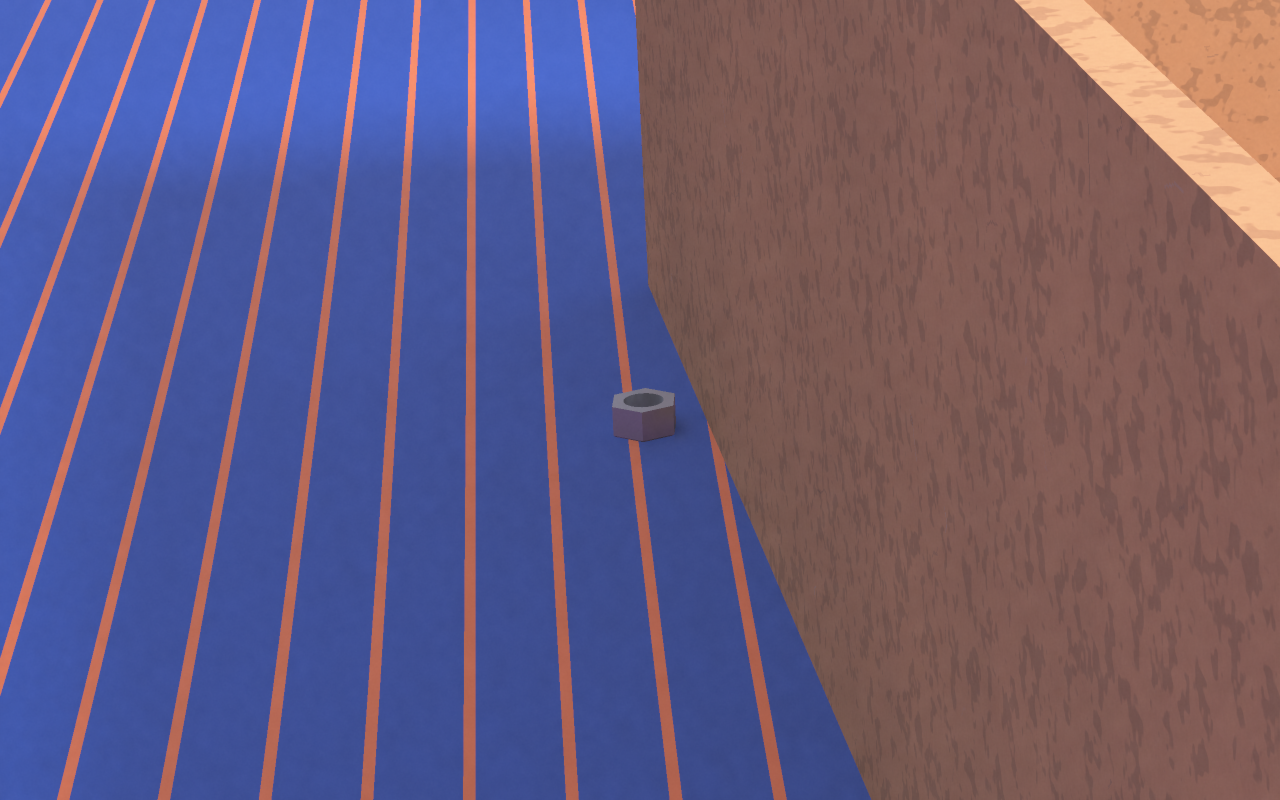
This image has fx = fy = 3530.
Prompt: How far away does pixel (411, 511) sit from the point where this was shot? Roughly is fine. Tell me briefly.
Response: Estimated at 53 centimeters.

Prompt: Does the camera see the nut near (644, 415) from a shorter distance than pixel (1195, 324)? Yes or no?
Response: no

Prompt: Work out how far pixel (1190, 90) is from the camera's viewpoint. Roughly is fine. Tell me briefly.
Response: Estimated at 62 centimeters.

Prompt: Need depth of pixel (1237, 136) from the camera. Roughly is fine. Tell me briefly.
Response: 62 centimeters or so.

Prompt: Give me the depth of pixel (693, 288). Roughly is fine. Tell me briefly.
Response: Looks like 56 centimeters.

Prompt: what is distance between pixel (1186, 439) and the nut near (644, 415)
Roughly is fine. Tell me briefly.
Response: Roughly 28 centimeters.

Prompt: How far off is pixel (1186, 439) from whoever took this picture? Roughly is fine. Tell me briefly.
Response: It's roughly 27 centimeters from the lens.

Prompt: Please report the distance between the lens and pixel (33, 68). Roughly is fine. Tell me briefly.
Response: Approximately 79 centimeters.

